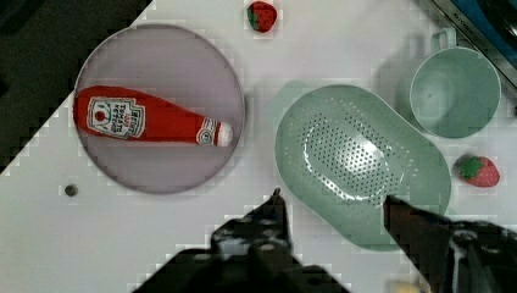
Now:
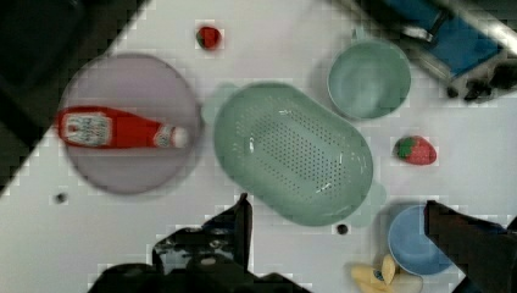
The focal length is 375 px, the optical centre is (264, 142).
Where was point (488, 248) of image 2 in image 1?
on the gripper
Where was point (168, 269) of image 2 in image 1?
on the gripper
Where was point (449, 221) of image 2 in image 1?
on the gripper
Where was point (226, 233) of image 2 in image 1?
on the gripper
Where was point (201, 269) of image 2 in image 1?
on the gripper
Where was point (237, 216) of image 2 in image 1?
on the gripper
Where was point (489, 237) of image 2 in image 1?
on the gripper
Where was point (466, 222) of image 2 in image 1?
on the gripper
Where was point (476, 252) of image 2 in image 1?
on the gripper
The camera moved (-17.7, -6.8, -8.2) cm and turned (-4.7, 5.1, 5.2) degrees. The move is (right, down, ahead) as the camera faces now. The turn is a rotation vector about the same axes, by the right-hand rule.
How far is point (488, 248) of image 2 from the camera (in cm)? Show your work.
Same point in image 1: it moves with the camera, so can't triangulate
Estimated depth ~ 12.7 cm
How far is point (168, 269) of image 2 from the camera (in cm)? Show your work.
Same point in image 1: it moves with the camera, so can't triangulate
Estimated depth ~ 10.4 cm
